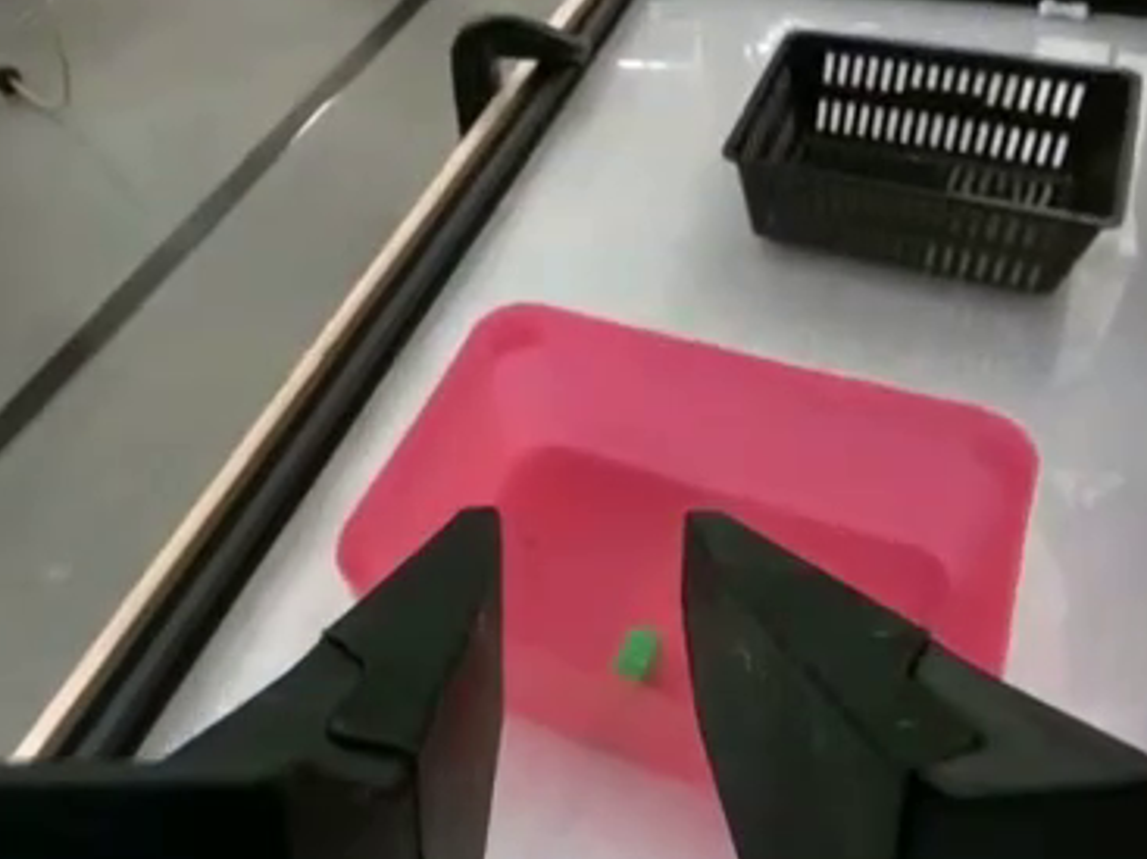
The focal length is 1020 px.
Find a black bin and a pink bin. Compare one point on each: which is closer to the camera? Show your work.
Black bin: at (936, 160), depth ~ 48.8 cm
Pink bin: at (601, 426), depth ~ 38.4 cm
Comparison: 38.4 < 48.8
Answer: pink bin
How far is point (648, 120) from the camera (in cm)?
54.5
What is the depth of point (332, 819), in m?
0.04
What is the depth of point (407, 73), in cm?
224.1
